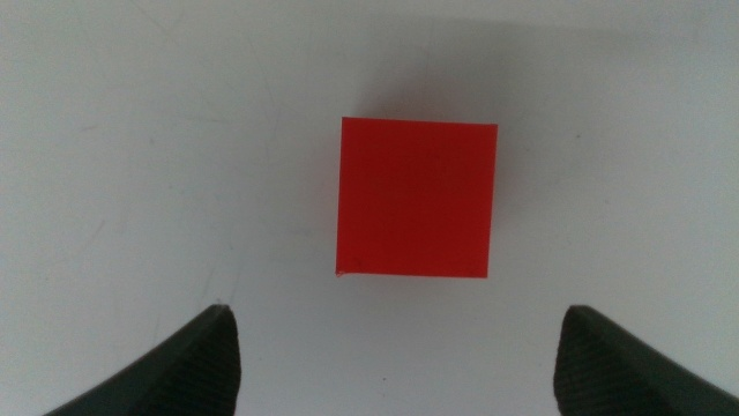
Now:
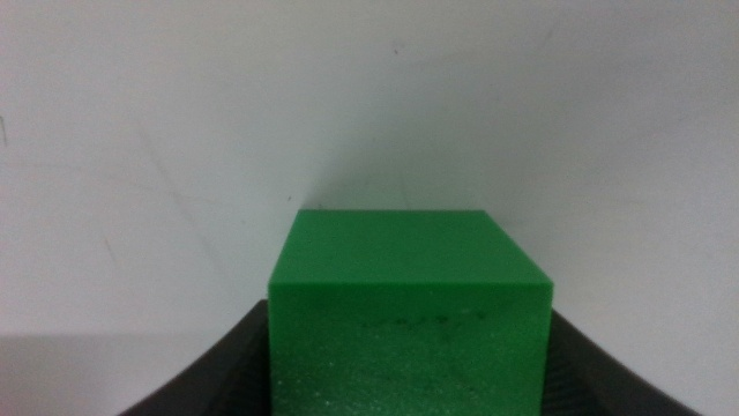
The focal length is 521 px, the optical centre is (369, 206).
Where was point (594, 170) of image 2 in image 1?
out of view
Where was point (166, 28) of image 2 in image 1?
out of view
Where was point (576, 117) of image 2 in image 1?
out of view
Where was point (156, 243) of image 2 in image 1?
out of view
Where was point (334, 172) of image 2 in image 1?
out of view
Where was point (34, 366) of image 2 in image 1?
out of view
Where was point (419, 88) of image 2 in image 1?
out of view
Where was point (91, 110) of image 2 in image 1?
out of view
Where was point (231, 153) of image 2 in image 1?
out of view
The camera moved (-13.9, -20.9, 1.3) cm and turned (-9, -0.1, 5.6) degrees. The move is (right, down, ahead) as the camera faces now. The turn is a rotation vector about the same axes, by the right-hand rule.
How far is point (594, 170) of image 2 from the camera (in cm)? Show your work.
In image 1: out of view, so can't triangulate
Estimated depth ≈ 14.1 cm
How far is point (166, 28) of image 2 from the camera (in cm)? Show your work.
In image 1: out of view, so can't triangulate
Estimated depth ≈ 12.7 cm
